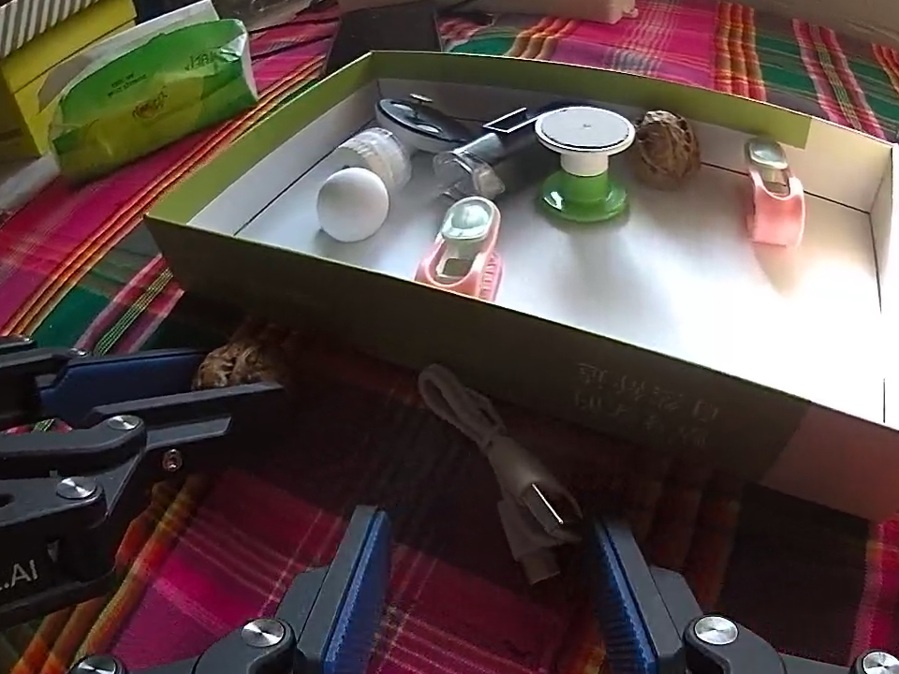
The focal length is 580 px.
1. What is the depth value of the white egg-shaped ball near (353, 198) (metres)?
About 0.186 metres.
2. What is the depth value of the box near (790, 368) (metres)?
About 0.152 metres.
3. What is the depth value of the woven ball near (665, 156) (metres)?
About 0.191 metres.
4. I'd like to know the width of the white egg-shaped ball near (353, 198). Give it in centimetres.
My estimate is 2.5 centimetres.
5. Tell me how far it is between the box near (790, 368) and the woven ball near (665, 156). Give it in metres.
Straight line: 0.090 metres.
